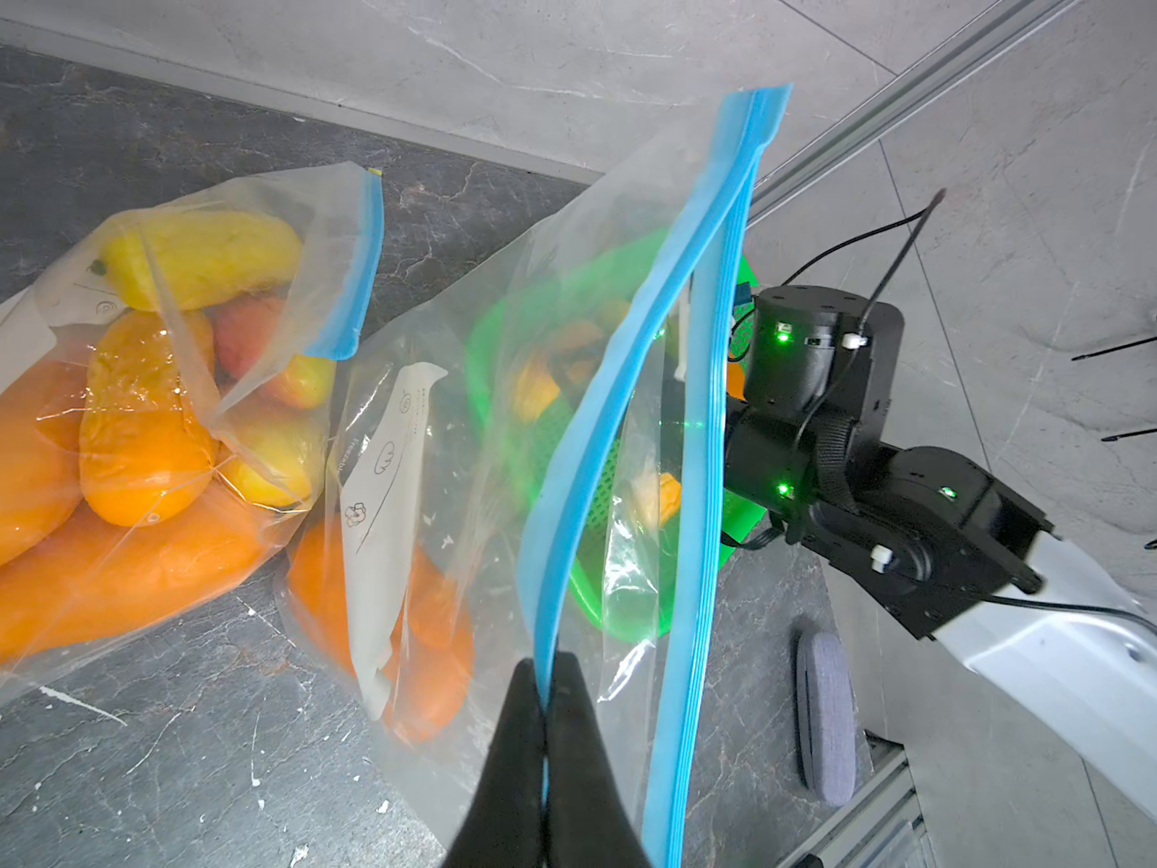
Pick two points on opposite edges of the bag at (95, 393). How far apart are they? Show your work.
Physical span ≈ 15.8 cm
Endpoints: (37, 281), (202, 602)
Apparent span = √((202 − 37)² + (602 − 281)²) = 361 px
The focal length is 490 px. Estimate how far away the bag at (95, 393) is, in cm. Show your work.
Depth = focal length × physical span / apparent span = 490 × 15.8 / 361 = 21.4 cm
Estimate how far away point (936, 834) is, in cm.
61.1
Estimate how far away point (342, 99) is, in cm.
45.4
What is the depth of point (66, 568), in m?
0.221
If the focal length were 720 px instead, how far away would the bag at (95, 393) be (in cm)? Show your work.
Depth = focal length × physical span / apparent span = 720 × 15.8 / 361 = 31.5 cm
